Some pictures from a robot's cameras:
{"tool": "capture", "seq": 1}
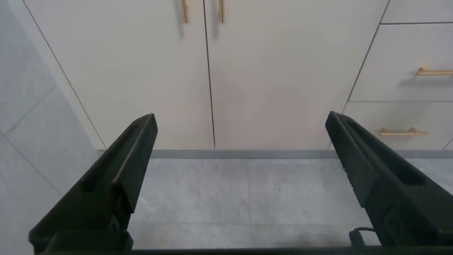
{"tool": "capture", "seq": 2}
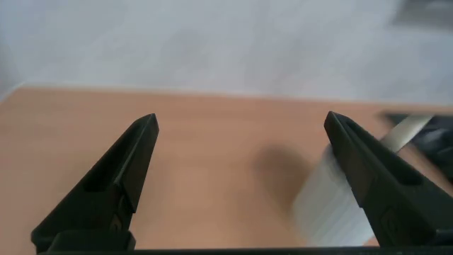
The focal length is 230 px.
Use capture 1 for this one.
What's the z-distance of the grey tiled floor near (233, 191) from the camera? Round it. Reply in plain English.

The camera is 85 cm from the grey tiled floor near (233, 191).

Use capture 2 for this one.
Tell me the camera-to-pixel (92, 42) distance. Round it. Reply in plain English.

Pixel (92, 42) sits about 68 cm away.

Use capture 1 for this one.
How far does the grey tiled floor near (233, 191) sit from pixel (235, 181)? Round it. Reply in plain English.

Somewhere around 4 cm.

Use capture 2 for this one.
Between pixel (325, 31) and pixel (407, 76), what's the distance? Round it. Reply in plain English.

42 cm or so.

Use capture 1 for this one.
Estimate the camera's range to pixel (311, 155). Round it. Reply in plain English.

I'd say 93 cm.

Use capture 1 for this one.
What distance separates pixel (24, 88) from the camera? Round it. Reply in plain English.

It's 53 cm away.

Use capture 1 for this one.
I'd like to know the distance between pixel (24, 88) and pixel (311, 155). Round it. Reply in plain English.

Roughly 94 cm in a straight line.

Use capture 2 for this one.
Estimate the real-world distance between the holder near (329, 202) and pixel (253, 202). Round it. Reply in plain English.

Straight line: 17 cm.

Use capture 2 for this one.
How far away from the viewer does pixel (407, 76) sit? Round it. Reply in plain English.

It's 86 cm away.

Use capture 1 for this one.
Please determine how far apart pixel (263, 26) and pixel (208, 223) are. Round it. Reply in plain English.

62 cm

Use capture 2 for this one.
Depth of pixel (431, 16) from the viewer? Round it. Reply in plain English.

It's 72 cm away.

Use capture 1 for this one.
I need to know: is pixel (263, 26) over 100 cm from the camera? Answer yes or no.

No.

